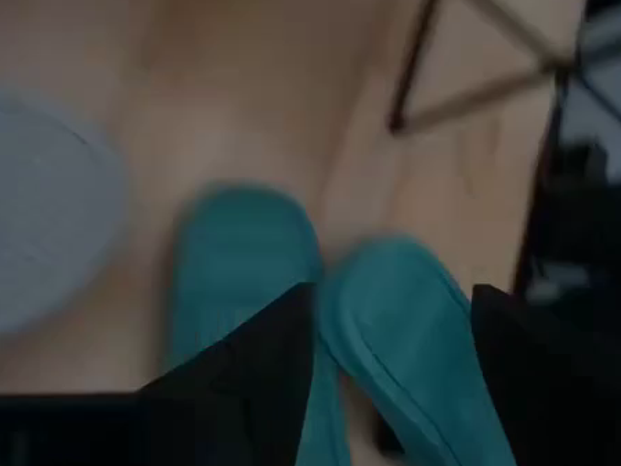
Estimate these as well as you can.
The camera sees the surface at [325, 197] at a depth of 32.4 centimeters.
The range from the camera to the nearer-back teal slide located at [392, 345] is 24.6 centimeters.
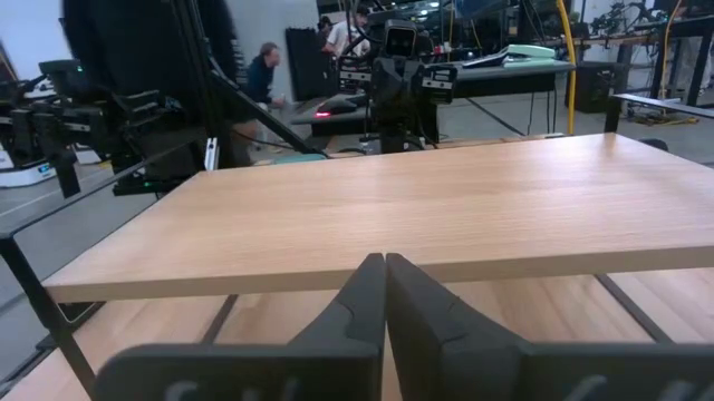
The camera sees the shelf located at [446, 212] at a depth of 21.3 centimeters.
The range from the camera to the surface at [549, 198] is 21.3 centimeters.
